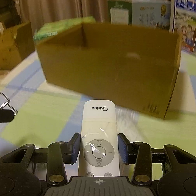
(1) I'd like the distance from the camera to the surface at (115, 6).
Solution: Around 44.9 centimeters.
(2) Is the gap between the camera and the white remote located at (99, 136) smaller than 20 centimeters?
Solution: Yes.
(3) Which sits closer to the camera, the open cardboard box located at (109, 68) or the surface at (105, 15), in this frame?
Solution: The open cardboard box located at (109, 68).
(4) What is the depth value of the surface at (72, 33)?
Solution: Around 44.1 centimeters.
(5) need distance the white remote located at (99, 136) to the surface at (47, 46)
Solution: Around 26.5 centimeters.
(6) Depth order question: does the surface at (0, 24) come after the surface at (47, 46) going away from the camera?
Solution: Yes.
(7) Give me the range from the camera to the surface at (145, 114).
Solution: Around 30.0 centimeters.
